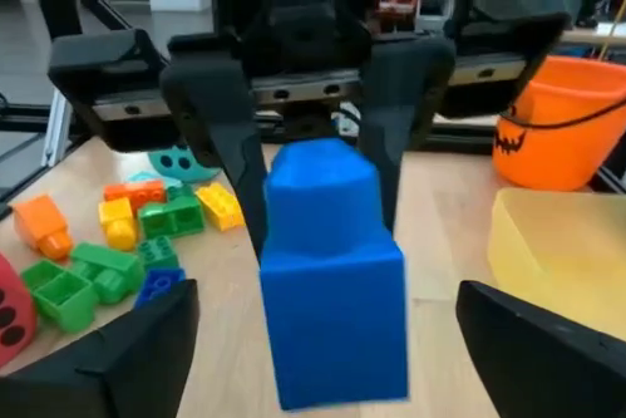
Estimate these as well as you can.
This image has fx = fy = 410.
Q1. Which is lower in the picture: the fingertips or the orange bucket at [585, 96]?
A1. In the picture, the fingertips appear lower than the orange bucket at [585, 96].

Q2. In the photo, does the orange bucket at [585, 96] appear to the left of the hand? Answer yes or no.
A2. No

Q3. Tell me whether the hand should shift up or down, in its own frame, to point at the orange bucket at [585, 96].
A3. The gripper should go up.

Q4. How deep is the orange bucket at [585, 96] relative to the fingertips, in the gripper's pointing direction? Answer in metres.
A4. Roughly 0.324 metres ahead of the tips.

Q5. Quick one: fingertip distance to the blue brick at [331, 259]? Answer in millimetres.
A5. 17 millimetres, roughly.

